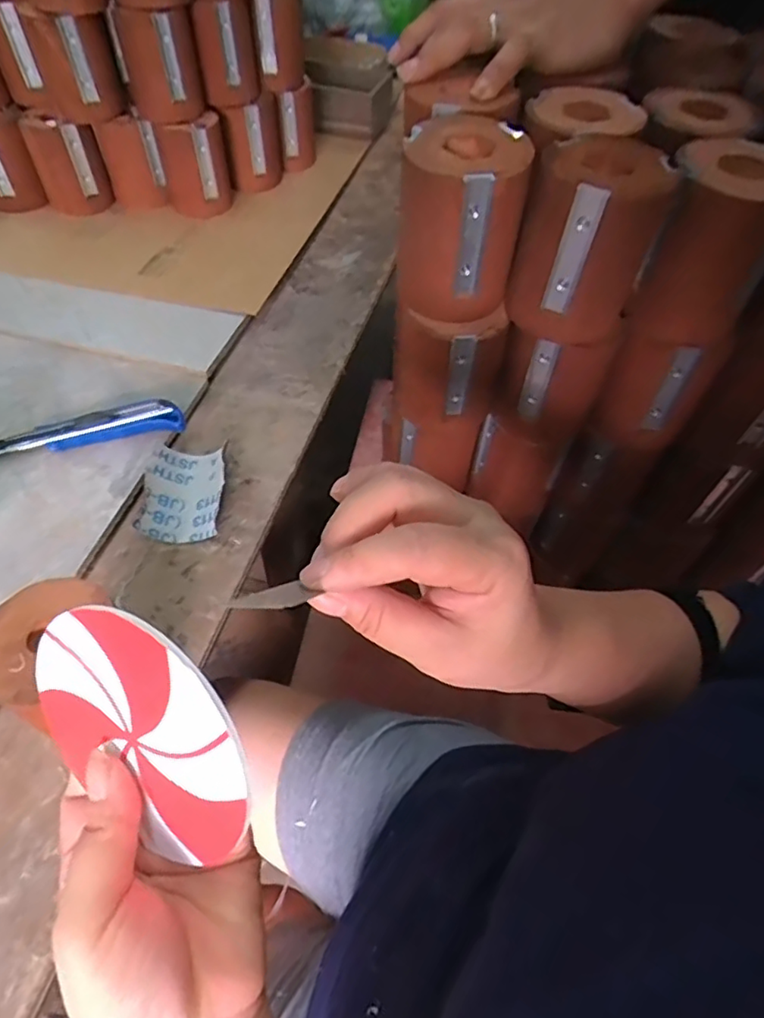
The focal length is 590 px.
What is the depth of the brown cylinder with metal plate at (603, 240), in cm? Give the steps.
Edge pixels: (623, 137), (557, 344)
Actual size ≈ 14.1 cm
Size in pixels = √((623 − 557)² + (344 − 137)²) = 217 px
Depth = focal length × actual size ÷ size in pixels = 590 × 14.1 ÷ 217 = 38.3 cm
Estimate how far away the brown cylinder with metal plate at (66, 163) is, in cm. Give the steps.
Edge pixels: (43, 115), (83, 216)
Actual size ≈ 13.5 cm
Size in pixels = √((83 − 43)² + (216 − 115)²) = 109 px
Depth = focal length × actual size ÷ size in pixels = 590 × 13.5 ÷ 109 = 73.1 cm
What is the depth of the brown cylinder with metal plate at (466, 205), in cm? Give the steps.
Edge pixels: (475, 115), (435, 321)
Actual size ≈ 14.0 cm
Size in pixels = √((475 − 435)² + (321 − 115)²) = 210 px
Depth = focal length × actual size ÷ size in pixels = 590 × 14.0 ÷ 210 = 39.3 cm
